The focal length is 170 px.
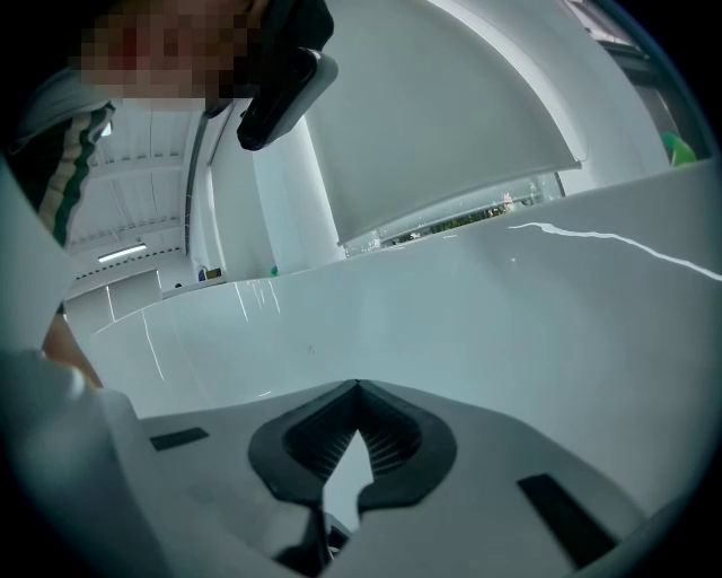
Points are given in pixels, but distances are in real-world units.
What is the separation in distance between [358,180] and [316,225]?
20.0 centimetres

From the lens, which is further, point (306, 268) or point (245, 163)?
point (245, 163)

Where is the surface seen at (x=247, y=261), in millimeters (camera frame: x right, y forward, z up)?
(-867, 1137, 247)

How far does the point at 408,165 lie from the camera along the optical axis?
1.294ft

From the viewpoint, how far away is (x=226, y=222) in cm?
125.0

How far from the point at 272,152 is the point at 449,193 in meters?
0.60

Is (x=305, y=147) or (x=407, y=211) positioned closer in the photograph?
(x=407, y=211)

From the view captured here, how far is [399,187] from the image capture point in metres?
0.43

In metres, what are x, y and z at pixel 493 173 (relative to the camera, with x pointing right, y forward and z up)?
(0.304, 0.288, 0.280)

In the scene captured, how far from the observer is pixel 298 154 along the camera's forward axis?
0.49 metres

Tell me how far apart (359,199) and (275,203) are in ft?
0.94

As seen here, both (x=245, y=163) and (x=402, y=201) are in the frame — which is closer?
(x=402, y=201)

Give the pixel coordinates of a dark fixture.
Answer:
[283, 80]

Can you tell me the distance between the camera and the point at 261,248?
0.97m

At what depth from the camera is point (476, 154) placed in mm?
295

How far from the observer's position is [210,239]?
4.626ft

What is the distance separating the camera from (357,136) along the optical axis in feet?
1.45

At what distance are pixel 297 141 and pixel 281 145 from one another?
0.265ft
